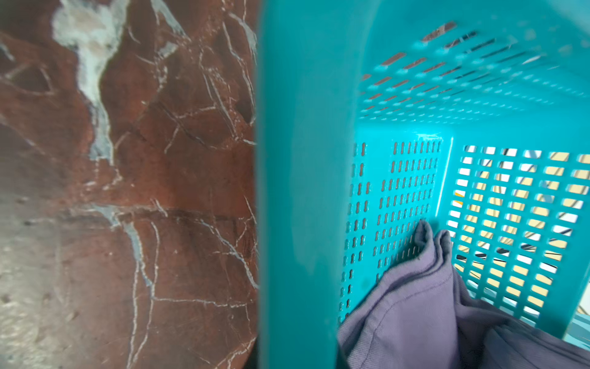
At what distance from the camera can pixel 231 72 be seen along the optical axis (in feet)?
0.44

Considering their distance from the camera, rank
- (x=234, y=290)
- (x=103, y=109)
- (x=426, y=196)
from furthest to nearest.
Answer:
(x=426, y=196)
(x=234, y=290)
(x=103, y=109)

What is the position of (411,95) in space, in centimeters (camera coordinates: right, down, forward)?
(7.1, -4.9, 12.4)

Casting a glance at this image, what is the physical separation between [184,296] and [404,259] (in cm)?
20.9

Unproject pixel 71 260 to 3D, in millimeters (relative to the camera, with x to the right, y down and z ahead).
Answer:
(-111, 36, 103)

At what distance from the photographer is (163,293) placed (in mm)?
131

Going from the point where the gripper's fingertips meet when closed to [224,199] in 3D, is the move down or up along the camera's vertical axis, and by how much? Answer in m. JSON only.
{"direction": "up", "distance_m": 0.040}

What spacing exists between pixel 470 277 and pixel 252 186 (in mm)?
246

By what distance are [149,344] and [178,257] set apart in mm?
54

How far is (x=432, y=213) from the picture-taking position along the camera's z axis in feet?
0.77

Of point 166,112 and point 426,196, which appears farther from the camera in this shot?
point 426,196

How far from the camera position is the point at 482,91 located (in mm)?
126

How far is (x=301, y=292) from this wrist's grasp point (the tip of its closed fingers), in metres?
0.05

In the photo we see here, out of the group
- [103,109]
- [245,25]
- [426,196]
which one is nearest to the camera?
[103,109]

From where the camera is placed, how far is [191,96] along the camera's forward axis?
122 mm

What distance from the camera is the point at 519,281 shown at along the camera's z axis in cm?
19.2

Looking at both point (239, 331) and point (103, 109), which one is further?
point (239, 331)

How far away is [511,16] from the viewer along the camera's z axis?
0.217 ft

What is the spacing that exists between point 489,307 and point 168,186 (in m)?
0.31

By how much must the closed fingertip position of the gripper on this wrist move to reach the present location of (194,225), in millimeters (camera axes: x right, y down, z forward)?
(-66, -24, 40)

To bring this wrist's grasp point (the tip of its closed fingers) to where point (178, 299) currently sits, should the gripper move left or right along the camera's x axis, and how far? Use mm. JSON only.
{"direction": "left", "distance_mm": 77}

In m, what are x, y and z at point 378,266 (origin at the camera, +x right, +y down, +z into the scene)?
(0.082, 0.076, 0.201)

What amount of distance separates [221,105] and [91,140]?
67 mm

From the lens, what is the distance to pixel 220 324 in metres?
0.16

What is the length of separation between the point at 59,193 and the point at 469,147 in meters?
0.32

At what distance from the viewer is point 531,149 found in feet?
0.59

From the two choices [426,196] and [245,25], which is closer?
[245,25]
